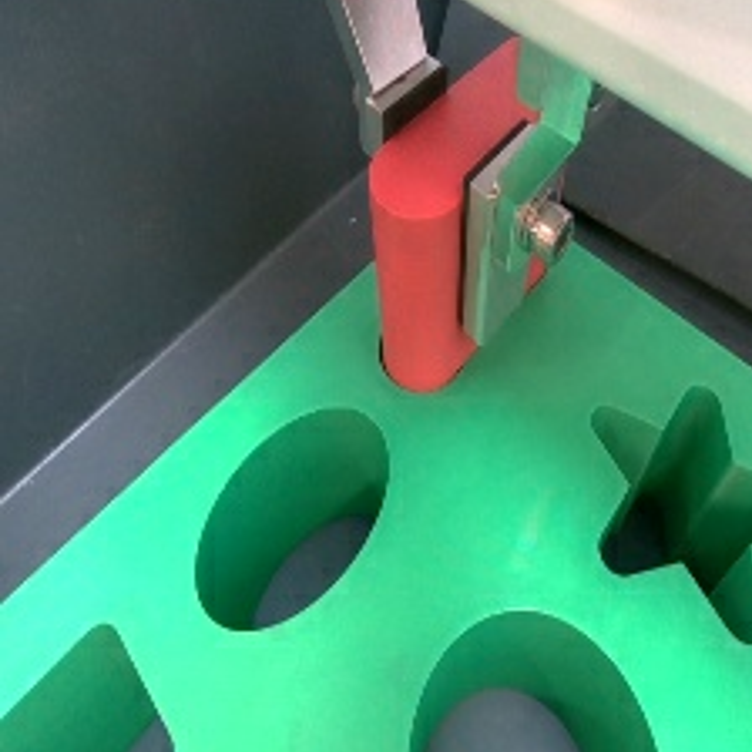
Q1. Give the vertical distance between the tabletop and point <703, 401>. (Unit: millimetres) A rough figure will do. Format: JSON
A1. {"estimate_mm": 49}

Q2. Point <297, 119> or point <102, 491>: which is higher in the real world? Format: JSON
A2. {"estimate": "point <297, 119>"}

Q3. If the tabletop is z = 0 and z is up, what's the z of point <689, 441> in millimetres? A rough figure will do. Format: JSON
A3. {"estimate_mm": 36}

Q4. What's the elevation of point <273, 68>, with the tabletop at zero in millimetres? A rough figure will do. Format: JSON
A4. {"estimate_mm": 55}

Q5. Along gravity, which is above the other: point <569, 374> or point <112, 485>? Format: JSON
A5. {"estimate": "point <569, 374>"}

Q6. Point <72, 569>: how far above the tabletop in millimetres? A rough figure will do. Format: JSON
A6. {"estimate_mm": 53}

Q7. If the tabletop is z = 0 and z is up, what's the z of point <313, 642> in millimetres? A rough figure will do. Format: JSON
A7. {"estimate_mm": 52}

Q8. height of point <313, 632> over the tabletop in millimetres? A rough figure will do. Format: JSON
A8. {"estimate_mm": 52}

